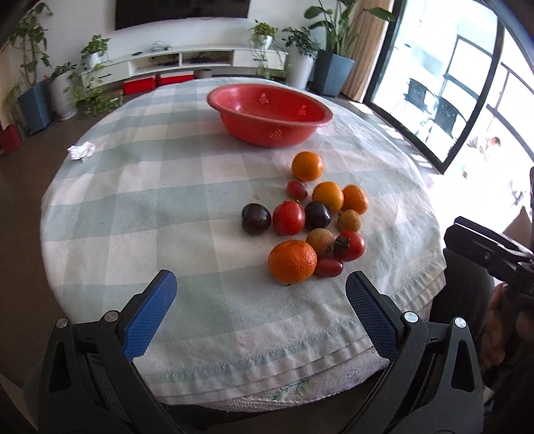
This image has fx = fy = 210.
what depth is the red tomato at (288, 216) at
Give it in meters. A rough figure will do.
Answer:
0.19 m
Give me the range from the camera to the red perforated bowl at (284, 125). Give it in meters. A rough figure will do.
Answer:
0.23 m
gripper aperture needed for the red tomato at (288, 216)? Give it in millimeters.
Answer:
31 mm
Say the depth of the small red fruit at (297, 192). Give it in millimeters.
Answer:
233 mm
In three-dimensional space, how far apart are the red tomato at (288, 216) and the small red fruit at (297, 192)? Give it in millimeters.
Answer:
52 mm
